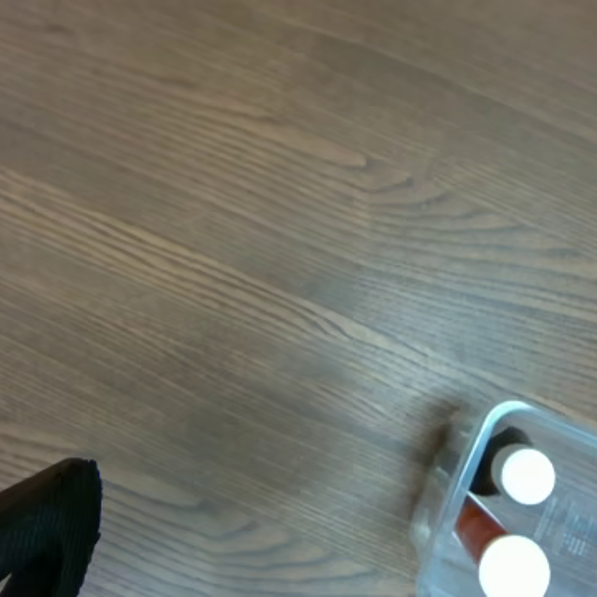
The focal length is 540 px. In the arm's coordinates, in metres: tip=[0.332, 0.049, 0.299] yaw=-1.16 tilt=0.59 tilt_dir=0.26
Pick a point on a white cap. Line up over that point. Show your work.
White cap: pixel (513, 564)
Spot straight below the gripper: (313, 399)
Offset right in the image ≈ 0.095 m
Offset up in the image ≈ -0.072 m
Image right, in the arm's axes = (cos(yaw), sin(yaw)) = (cos(-1.16), sin(-1.16)) = (0.399, -0.917)
Image up, in the arm's axes = (-sin(yaw), cos(yaw)) = (0.917, 0.399)
Move = offset right × image right + offset up × image up = 0.095 × (0.399, -0.917) + (-0.072) × (0.917, 0.399) = (-0.028, -0.116) m
Target = tip + move = (0.332, 0.049) + (-0.028, -0.116) = (0.304, -0.067) m
Length of the move = √((-0.028)² + (-0.116)²) = 0.119 m
Lined up to begin with (within 0.02 m)? 0.119 ≥ 0.02, so no
